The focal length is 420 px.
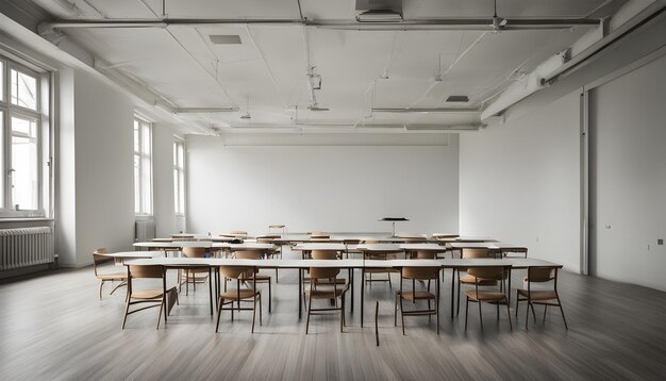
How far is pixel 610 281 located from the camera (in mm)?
7613

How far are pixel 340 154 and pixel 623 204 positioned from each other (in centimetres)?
1003

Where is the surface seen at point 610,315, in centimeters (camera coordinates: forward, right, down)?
(524, 345, 156)

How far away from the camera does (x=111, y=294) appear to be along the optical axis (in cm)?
640

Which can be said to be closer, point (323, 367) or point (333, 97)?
point (323, 367)

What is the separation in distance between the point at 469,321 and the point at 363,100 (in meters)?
8.12

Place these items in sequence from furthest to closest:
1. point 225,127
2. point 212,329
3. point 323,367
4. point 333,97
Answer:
1. point 225,127
2. point 333,97
3. point 212,329
4. point 323,367

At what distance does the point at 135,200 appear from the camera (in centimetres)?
1247

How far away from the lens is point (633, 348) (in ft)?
13.3

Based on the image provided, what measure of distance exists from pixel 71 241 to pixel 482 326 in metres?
8.00

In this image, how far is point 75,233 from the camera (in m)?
8.56

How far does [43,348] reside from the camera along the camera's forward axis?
3965 millimetres

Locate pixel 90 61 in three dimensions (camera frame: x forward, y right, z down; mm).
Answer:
(8156, -4696, -2508)

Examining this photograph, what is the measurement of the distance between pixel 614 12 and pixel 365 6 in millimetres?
3740

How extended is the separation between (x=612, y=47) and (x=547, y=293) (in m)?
4.41

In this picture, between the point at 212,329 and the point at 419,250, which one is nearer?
the point at 212,329

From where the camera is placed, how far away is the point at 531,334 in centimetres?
447

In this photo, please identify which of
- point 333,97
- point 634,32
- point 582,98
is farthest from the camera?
point 333,97

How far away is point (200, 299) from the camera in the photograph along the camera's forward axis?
6137mm

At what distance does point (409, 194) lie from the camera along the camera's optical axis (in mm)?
16094

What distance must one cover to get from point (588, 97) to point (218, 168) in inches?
484

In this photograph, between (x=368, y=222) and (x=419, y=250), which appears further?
(x=368, y=222)

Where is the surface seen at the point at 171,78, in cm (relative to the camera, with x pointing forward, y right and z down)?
(973, -373, -260)
